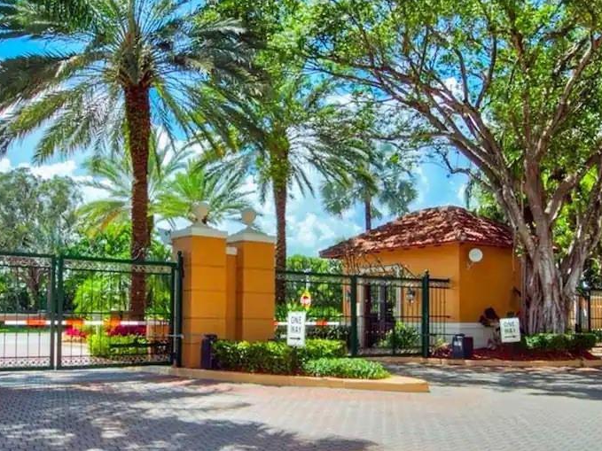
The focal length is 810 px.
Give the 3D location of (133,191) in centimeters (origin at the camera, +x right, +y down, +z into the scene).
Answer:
(-387, -78, 1863)

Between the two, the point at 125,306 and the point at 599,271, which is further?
the point at 599,271

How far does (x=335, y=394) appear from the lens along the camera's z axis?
1175 centimetres

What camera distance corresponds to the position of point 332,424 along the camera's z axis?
9123mm

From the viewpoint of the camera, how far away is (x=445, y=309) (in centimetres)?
2066

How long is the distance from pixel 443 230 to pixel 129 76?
8983mm

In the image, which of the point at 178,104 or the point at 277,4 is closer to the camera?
the point at 277,4

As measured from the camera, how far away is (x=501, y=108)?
1923 centimetres

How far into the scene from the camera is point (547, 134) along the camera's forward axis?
59.8 ft

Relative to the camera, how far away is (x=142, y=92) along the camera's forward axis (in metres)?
18.5

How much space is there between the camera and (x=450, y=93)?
1840cm

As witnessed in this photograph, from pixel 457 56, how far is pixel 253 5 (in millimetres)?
4810

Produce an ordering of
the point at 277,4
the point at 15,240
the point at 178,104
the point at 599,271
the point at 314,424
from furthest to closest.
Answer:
1. the point at 15,240
2. the point at 599,271
3. the point at 178,104
4. the point at 277,4
5. the point at 314,424

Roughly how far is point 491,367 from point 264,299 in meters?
5.85

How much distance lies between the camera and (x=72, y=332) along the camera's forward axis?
23015mm

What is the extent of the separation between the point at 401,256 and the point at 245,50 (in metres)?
7.77

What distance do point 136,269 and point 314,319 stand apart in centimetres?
489

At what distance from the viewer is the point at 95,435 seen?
8.08 m

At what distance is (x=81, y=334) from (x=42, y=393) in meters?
8.99

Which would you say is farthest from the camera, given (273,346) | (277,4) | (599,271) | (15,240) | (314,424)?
(15,240)

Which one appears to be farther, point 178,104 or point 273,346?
point 178,104

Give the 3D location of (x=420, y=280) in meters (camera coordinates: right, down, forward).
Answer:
(2.77, 1.27, 18.85)

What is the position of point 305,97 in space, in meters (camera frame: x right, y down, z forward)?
(0.11, -3.25, 20.58)
